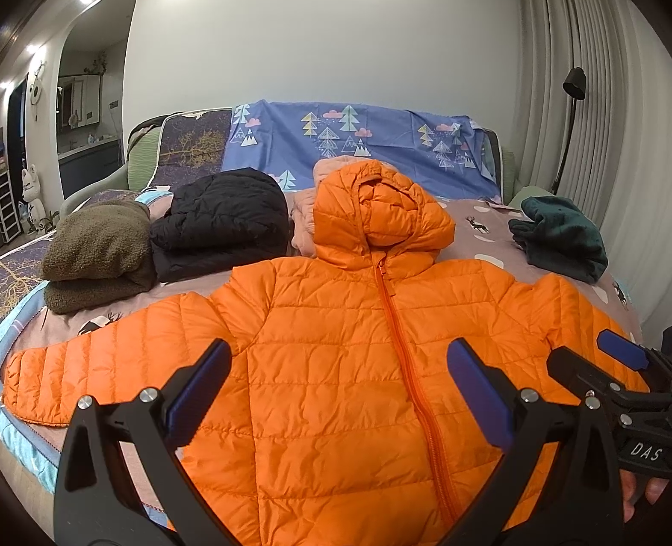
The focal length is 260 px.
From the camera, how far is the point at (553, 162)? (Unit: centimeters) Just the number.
101.3
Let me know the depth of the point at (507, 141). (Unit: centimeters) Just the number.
130.1
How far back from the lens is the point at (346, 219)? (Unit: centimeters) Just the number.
37.3
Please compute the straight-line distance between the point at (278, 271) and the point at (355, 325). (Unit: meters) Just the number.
0.131
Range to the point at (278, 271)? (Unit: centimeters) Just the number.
36.0
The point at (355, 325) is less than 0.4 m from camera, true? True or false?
true
